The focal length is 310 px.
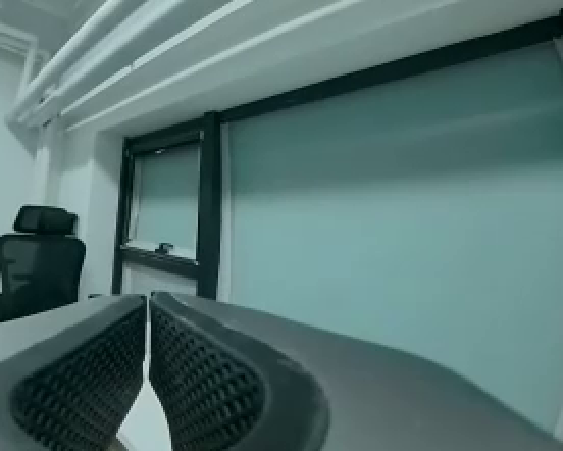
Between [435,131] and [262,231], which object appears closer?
[435,131]

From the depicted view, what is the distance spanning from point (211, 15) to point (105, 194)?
154.2 cm

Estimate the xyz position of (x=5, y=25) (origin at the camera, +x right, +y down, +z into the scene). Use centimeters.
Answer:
(-227.4, -167.0, 152.5)

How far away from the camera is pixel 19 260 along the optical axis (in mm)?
1305

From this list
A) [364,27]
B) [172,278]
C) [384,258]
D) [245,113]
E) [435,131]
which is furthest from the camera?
[172,278]

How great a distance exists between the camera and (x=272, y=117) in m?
1.59

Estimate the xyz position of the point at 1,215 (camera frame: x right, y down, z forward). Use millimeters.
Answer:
(-2459, 60, 2045)

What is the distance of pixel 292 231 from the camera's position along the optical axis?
1.55 meters

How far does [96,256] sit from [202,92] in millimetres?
1474

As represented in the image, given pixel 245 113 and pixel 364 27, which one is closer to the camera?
pixel 364 27

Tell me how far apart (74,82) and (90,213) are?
38.20 inches

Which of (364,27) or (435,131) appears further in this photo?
(435,131)

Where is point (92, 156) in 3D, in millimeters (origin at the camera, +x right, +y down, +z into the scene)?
(-1361, -471, 1936)

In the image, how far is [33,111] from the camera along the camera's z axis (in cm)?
184.5

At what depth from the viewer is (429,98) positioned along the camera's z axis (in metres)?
1.22

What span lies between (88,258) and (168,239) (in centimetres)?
64.3

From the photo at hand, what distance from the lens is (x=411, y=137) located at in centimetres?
127.4

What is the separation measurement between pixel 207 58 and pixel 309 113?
58.5 cm

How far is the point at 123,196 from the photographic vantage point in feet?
7.00

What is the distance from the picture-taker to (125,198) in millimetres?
2138

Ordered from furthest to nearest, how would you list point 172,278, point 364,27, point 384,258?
point 172,278
point 384,258
point 364,27

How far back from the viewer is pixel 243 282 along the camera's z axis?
1.69 meters

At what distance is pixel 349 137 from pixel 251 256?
750 mm
